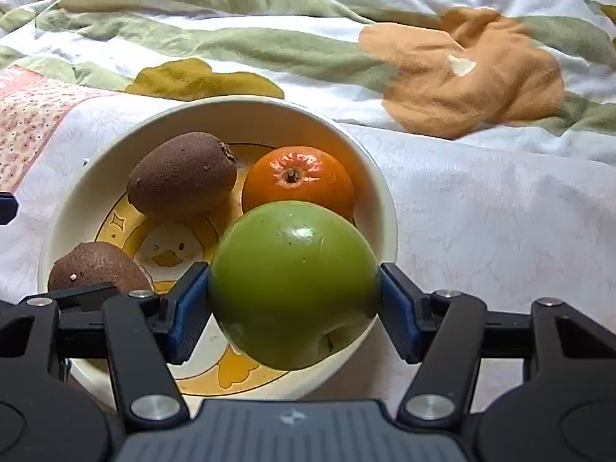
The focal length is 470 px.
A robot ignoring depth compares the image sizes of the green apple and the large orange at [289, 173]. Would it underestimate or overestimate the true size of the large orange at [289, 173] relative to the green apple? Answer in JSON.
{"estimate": "underestimate"}
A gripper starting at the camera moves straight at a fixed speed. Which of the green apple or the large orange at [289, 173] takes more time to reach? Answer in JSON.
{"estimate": "the large orange"}
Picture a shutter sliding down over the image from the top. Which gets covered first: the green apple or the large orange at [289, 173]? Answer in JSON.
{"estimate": "the large orange"}
